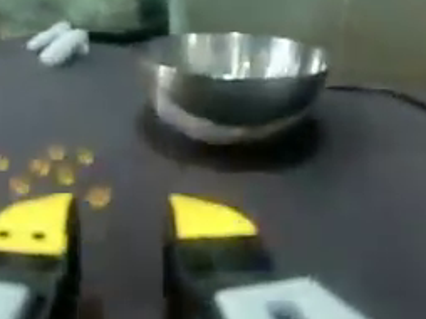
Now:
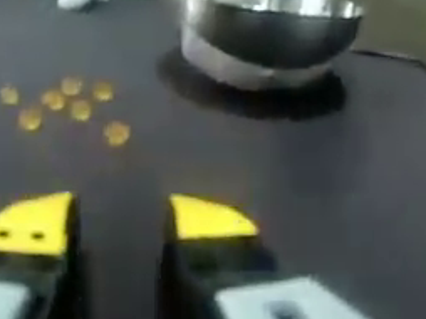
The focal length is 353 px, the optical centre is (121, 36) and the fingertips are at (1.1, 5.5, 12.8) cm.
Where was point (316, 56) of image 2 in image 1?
[283, 112]
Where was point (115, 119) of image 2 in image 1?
[96, 183]
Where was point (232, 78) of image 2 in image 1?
[206, 135]
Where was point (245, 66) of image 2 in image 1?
[217, 127]
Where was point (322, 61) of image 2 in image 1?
[291, 114]
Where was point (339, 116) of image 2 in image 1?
[316, 159]
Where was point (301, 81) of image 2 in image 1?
[272, 132]
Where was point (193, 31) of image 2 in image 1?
[166, 97]
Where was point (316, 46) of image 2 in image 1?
[281, 104]
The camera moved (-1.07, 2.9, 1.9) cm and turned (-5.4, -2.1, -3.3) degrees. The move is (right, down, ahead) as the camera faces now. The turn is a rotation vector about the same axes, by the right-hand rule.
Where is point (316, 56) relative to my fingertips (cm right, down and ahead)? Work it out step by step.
Match in image 1: (283, 112)
Lens distortion: too large to triangulate
Estimated depth ≈ 23.9 cm
Right of the camera ≈ 14.8 cm
Down from the camera ≈ 1.5 cm
Offset = (right, down, depth) - fingertips = (14.8, 1.5, 23.9) - (1.1, 5.5, 12.8) = (13.7, -4.0, 11.1) cm
Between the fingers? no
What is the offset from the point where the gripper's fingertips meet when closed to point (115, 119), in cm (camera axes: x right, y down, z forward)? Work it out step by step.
Match in image 1: (96, 183)
Lens distortion: too large to triangulate
Estimated depth ≈ 26.3 cm
Right of the camera = (x - centre x) * depth / focal length = (115 - 121) * 26.3 / 353 = -0.4 cm
Down from the camera = (y - centre y) * depth / focal length = (119 - 36) * 26.3 / 353 = 6.2 cm
Offset = (right, down, depth) - fingertips = (-0.4, 6.2, 26.3) - (1.1, 5.5, 12.8) = (-1.5, 0.7, 13.5) cm
Between the fingers? no
